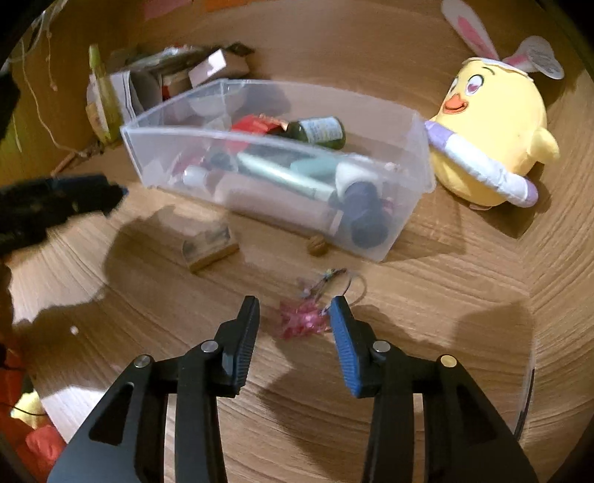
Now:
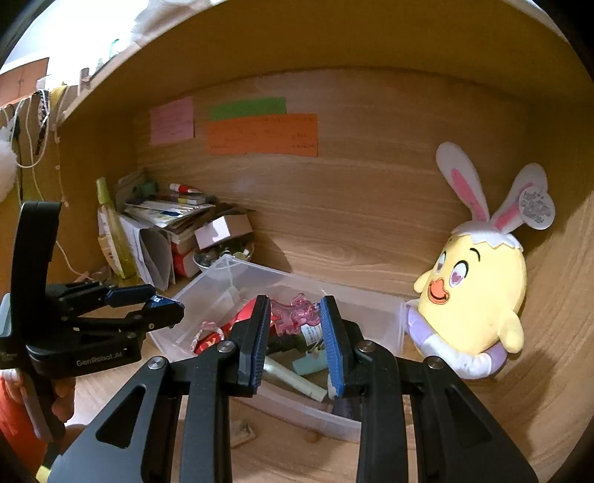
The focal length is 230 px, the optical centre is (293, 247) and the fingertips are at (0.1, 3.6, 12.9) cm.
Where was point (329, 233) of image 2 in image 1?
[331, 68]
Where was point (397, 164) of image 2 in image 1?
[400, 8]
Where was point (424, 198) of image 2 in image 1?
[430, 43]
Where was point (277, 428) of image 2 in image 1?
[269, 238]
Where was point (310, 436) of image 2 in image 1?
[315, 246]
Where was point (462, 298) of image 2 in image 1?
[483, 108]
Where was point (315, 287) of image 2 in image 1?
[319, 94]
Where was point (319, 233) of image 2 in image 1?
[320, 68]
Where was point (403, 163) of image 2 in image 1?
[407, 7]
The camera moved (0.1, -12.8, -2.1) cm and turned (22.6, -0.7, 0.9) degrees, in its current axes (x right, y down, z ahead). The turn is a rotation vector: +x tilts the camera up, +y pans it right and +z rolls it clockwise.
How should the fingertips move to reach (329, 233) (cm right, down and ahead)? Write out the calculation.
In image 1: (331, 68)
Lens distortion: too large to triangulate
Depth ≈ 36.6 cm
Right of the camera ≈ 5.9 cm
Down from the camera ≈ -2.1 cm
From the fingertips = (right, down, depth) − fingertips = (5.9, -2.1, 36.6) − (0.1, 3.6, 12.9) = (5.8, -5.7, 23.7) cm
Between the fingers? no
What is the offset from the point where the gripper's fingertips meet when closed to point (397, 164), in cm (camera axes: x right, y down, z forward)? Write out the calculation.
In image 1: (400, 8)
Lens distortion: too large to triangulate
Depth ≈ 27.7 cm
Right of the camera ≈ 14.2 cm
Down from the camera ≈ -11.3 cm
From the fingertips = (right, down, depth) − fingertips = (14.2, -11.3, 27.7) − (0.1, 3.6, 12.9) = (14.1, -14.9, 14.8) cm
Between the fingers? no
